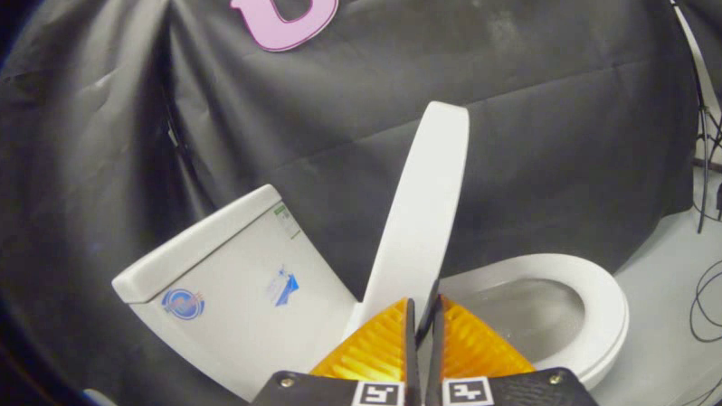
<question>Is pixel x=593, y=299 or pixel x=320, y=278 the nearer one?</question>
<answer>That would be pixel x=593, y=299.</answer>
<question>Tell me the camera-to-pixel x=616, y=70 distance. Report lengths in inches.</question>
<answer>I'd say 16.7 in.</answer>
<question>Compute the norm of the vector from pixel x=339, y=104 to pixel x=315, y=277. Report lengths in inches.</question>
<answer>Close to 17.7 in.</answer>
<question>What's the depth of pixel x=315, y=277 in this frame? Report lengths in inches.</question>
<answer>I'd say 19.5 in.</answer>
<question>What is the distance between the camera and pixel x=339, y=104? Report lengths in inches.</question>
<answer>It's roughly 26.5 in from the lens.</answer>
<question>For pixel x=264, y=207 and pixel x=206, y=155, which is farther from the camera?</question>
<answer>Looks like pixel x=206, y=155.</answer>
